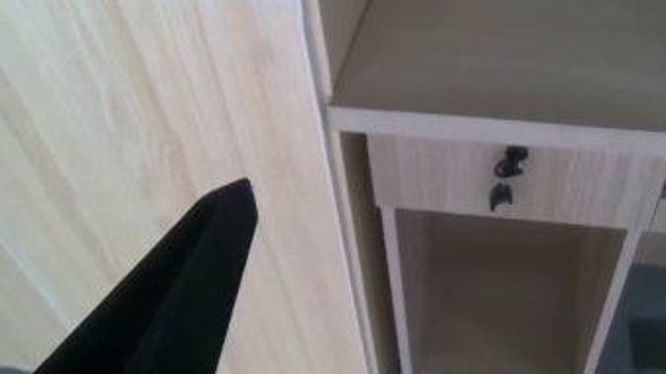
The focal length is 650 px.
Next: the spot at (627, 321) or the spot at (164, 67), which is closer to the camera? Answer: The nearer one is the spot at (164, 67).
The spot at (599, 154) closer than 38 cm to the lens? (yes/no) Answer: no
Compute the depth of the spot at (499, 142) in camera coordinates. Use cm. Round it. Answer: Around 57 cm.
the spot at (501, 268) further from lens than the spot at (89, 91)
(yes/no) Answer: yes
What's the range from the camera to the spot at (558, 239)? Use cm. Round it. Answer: Maybe 112 cm.
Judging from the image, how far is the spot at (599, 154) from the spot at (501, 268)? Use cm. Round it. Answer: Roughly 57 cm.
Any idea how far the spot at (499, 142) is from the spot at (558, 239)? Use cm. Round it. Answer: Somewhere around 62 cm.
